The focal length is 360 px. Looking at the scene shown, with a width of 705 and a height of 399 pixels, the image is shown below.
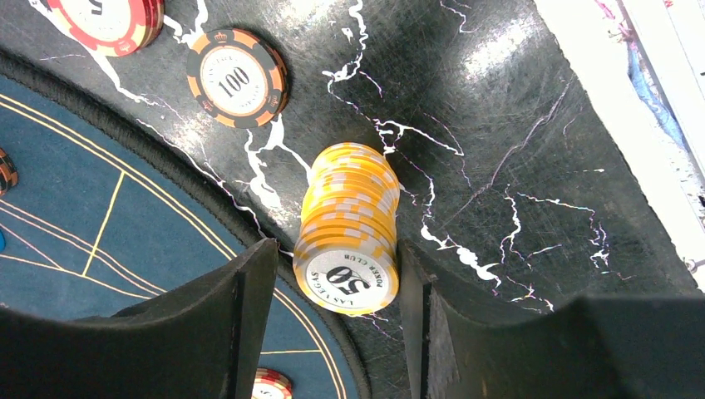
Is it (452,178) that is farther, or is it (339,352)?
(339,352)

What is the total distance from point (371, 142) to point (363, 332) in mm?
139

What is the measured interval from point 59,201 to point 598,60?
0.276 metres

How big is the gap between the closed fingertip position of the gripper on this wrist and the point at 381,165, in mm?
40

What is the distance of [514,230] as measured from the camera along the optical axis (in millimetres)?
177

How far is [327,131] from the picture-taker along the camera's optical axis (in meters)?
0.161

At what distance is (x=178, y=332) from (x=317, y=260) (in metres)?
0.071

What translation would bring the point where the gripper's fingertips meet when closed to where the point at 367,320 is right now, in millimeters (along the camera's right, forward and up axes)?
(18, 85, -59)

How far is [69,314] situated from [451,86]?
1.017ft

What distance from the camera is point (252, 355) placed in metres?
0.110

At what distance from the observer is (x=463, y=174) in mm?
164

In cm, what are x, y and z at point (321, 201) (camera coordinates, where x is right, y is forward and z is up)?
(-1.2, 14.1, 0.1)

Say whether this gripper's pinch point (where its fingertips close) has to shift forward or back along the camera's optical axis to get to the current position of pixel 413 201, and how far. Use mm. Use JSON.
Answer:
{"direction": "forward", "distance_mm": 27}

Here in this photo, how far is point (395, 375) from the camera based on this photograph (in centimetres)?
26.5

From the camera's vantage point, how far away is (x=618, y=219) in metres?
0.166

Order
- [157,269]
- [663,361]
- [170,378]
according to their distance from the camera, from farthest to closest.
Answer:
[157,269] → [170,378] → [663,361]

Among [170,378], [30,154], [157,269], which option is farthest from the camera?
[157,269]

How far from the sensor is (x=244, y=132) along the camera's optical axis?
16.8 cm

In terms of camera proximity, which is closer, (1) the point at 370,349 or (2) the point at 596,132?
(2) the point at 596,132

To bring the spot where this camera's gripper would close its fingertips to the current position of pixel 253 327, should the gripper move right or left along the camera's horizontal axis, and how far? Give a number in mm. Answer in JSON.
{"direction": "left", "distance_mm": 23}

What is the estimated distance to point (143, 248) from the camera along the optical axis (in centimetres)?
21.4

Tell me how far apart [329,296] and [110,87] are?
0.453 feet

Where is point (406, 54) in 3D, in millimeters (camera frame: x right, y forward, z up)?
(21, 138, 57)

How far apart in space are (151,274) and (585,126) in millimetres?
248

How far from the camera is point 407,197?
17.5cm

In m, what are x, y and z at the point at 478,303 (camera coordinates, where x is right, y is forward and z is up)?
(0.027, 0.079, -0.022)

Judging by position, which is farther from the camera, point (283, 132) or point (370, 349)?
point (370, 349)
